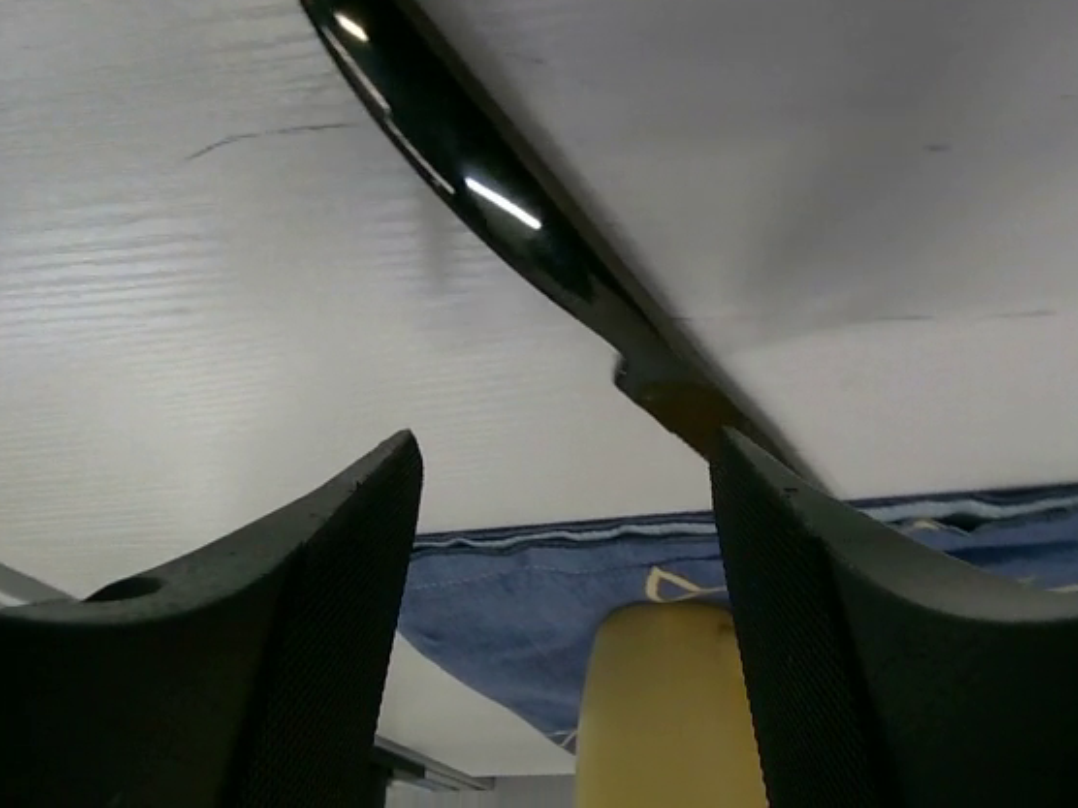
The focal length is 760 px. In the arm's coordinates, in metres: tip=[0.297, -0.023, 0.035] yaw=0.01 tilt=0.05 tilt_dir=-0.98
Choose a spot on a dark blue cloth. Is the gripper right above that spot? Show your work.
Dark blue cloth: pixel (507, 605)
Spot straight below the gripper: (558, 344)
Offset right in the picture ≈ -0.023 m
Offset up in the picture ≈ -0.156 m
Picture right, in the arm's axes = (cos(yaw), sin(yaw)) = (cos(0.01), sin(0.01)) = (1.000, 0.010)
Picture up, in the arm's axes = (-sin(yaw), cos(yaw)) = (-0.010, 1.000)
Move = offset right * picture right + offset up * picture up = -0.023 * (1.000, 0.010) + (-0.156) * (-0.010, 1.000) = (-0.021, -0.156) m
Goal = tip + move = (0.297, -0.023) + (-0.021, -0.156) = (0.276, -0.179) m
Distance to move = sqrt((-0.021)^2 + (-0.156)^2) = 0.157 m
Lined up (within 0.02 m)? 0.157 >= 0.02, so no
